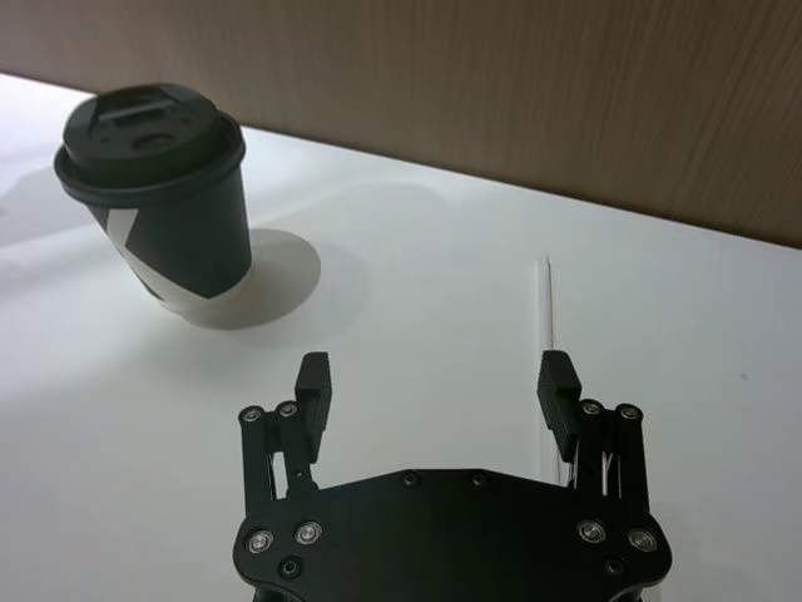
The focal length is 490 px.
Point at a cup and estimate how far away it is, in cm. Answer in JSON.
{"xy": [152, 156], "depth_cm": 22.3}
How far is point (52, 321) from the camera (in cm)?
29.4
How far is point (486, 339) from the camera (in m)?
0.29
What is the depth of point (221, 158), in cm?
24.2
